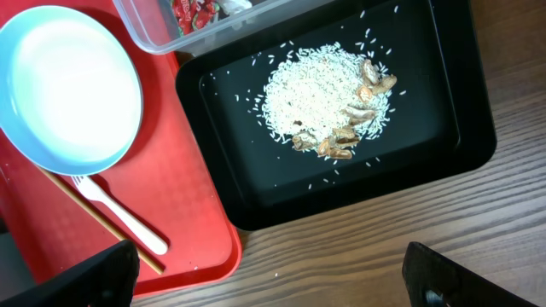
Tell me whether the black tray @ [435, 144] is left or right of the end effector.
Answer: Right
Align with the white fork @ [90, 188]: left or right?
Answer: Left
How far forward of the tool tip is the black tray, along the tool axis? (Unit: cm)
Answer: 19.8 cm
At what distance from the camera does the white fork appear? (Unit: cm)
Answer: 34.1 cm
